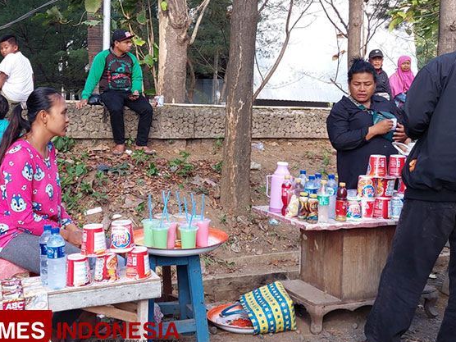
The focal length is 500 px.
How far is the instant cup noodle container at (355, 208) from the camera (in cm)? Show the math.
Opposite edges: (353, 197), (354, 220)
Actual size ~ 17.6 cm
Size in pixels = sqrt((354 - 353)**2 + (220 - 197)**2) = 23 px
Distance = focal length * actual size / size in pixels = 500 * 17.6 / 23 = 382.6 cm
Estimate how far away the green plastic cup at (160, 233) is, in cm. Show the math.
Opposite edges: (160, 221), (158, 248)
Actual size ~ 17.4 cm
Size in pixels = sqrt((160 - 158)**2 + (248 - 221)**2) = 27 px
Distance = focal length * actual size / size in pixels = 500 * 17.4 / 27 = 322.2 cm
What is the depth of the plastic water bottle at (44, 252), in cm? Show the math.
Opposite edges: (47, 225), (42, 284)
Actual size ~ 32.5 cm
Size in pixels = sqrt((47 - 42)**2 + (284 - 225)**2) = 59 px
Distance = focal length * actual size / size in pixels = 500 * 32.5 / 59 = 275.4 cm
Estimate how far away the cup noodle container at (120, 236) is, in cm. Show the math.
Opposite edges: (122, 219), (122, 252)
Actual size ~ 19.3 cm
Size in pixels = 252 - 219 = 33 px
Distance = focal length * actual size / size in pixels = 500 * 19.3 / 33 = 292.4 cm
